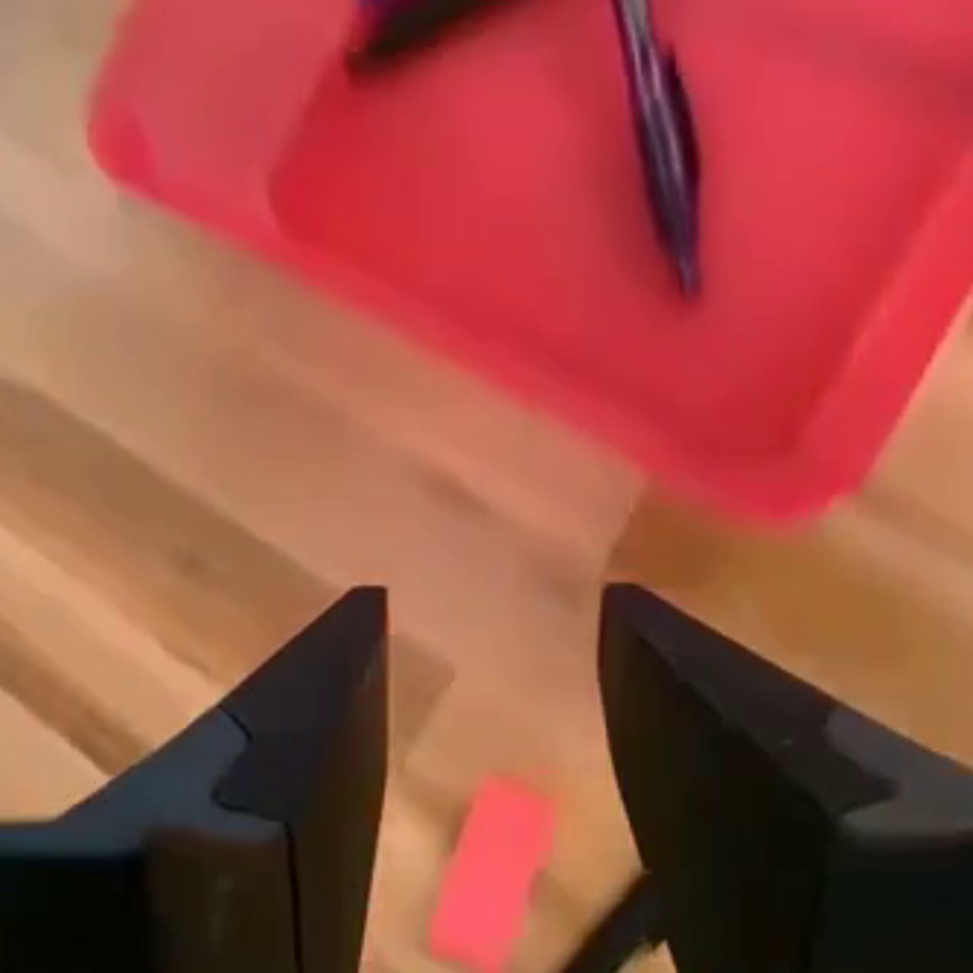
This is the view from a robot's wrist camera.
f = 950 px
1. whats the distance gripper tips -> the black pen located at (659, 94)
Roughly is fine. Don't use digits.
one hundred seventy-four millimetres
2. whats the distance gripper tips -> the pink eraser
Roughly is fine. Don't use digits.
one hundred fifty-nine millimetres
